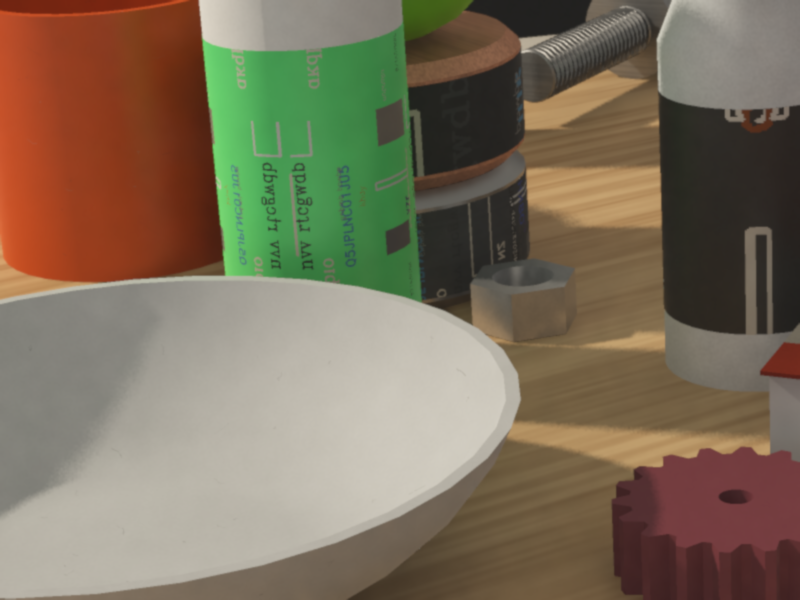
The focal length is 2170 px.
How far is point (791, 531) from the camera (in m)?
0.424
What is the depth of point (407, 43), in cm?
60.4
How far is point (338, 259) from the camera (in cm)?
53.0
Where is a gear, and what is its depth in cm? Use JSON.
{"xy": [710, 528], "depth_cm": 42.7}
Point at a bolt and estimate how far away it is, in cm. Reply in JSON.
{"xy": [596, 48], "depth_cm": 78.9}
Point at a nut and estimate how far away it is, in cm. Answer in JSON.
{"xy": [524, 300], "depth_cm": 57.3}
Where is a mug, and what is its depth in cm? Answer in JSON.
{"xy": [105, 140], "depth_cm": 63.1}
